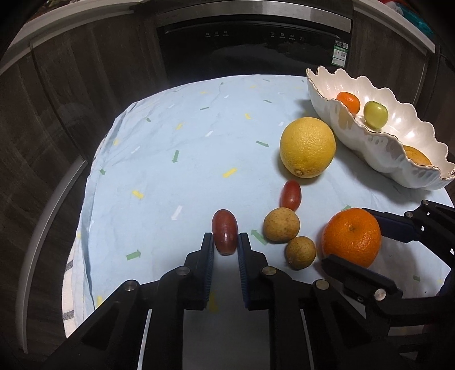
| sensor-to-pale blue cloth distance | 0.161 meters |
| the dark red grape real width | 0.018 meters |
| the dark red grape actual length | 0.034 meters |
